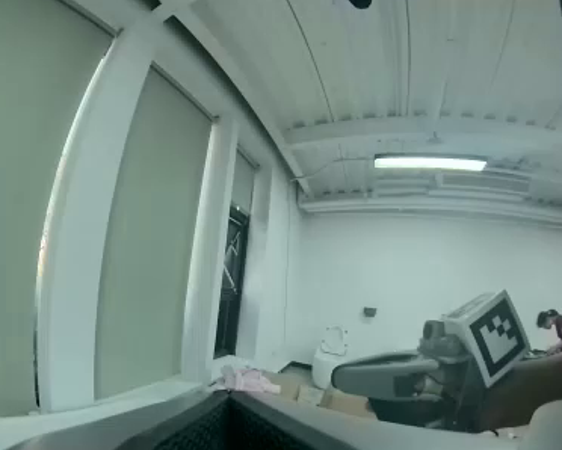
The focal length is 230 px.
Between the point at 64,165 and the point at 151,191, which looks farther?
the point at 151,191

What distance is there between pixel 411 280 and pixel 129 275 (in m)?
4.07

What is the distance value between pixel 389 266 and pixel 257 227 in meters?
2.46

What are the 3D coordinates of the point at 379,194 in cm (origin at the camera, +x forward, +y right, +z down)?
(388.0, 163.5, -54.3)

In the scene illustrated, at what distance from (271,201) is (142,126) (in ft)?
5.90

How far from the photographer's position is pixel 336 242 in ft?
13.69

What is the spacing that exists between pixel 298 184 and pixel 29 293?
13.142 feet

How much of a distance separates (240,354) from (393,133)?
116.10 inches

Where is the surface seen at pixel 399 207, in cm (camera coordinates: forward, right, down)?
(369.2, 189.5, -32.7)

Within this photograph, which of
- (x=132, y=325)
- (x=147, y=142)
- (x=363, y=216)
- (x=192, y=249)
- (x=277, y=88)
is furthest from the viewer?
(x=363, y=216)

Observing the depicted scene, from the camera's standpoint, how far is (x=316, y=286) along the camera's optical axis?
3.96 metres

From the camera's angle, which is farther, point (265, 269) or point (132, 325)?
point (265, 269)

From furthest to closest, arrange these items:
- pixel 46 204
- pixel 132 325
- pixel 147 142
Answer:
1. pixel 147 142
2. pixel 132 325
3. pixel 46 204

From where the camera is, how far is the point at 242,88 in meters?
1.99

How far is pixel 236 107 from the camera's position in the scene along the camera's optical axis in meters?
2.15

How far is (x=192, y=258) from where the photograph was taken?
1653 mm

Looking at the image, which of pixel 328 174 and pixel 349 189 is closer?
pixel 328 174

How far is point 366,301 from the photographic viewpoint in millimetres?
3722

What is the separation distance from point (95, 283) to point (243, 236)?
202.1cm

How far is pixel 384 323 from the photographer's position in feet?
11.59

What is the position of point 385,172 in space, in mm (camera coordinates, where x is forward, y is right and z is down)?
(3630, 1631, -839)

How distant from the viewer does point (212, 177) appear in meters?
1.90

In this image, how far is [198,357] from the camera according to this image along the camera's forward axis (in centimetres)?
141.3
